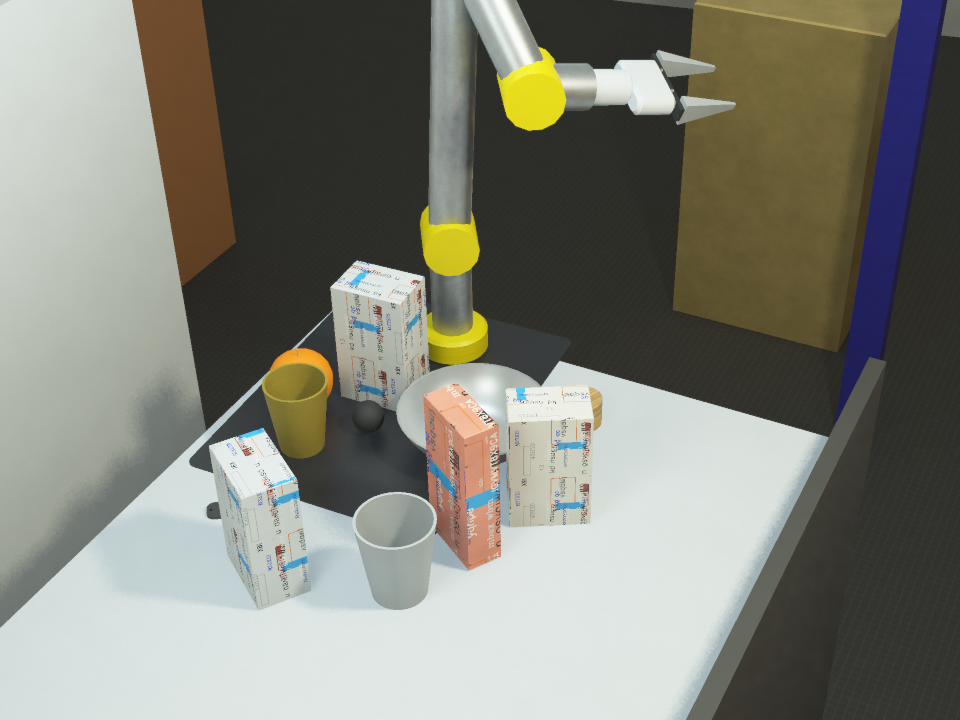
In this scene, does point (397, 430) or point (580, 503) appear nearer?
point (580, 503)

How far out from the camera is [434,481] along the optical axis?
5.180 feet

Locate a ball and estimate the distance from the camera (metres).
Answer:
[368,416], 1.746 metres

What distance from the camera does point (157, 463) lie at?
2.242 meters

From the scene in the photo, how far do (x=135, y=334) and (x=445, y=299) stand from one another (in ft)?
1.744

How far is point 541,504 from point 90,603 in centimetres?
50.0

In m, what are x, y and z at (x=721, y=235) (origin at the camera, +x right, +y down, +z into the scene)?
(0.527, -0.272, 3.155)

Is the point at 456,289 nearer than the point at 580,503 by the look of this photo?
No

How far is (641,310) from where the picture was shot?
333.4 cm

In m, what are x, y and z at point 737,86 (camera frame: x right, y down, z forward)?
(0.524, -0.557, 2.942)

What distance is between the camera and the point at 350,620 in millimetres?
1522

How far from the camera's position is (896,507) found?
277.7cm

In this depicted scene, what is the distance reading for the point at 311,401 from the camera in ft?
5.507

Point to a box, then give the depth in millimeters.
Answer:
[549, 455], 1570 millimeters

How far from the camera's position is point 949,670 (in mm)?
2447

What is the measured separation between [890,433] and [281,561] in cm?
178.5

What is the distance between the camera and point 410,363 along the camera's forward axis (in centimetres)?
177.0

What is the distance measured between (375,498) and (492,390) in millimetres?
316
